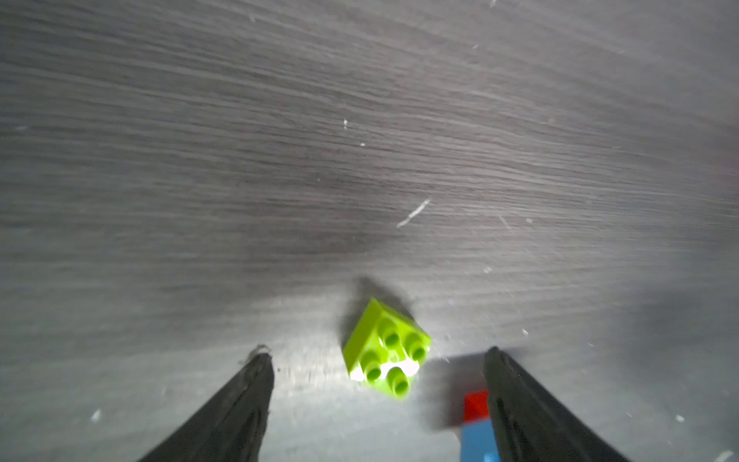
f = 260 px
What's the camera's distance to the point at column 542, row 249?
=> 17 centimeters
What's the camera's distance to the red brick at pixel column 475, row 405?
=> 16 centimeters
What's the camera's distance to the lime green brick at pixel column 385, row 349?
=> 12 centimeters
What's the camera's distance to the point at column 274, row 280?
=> 12 centimeters
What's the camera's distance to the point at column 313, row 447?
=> 13 centimeters
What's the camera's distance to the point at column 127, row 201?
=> 10 centimeters
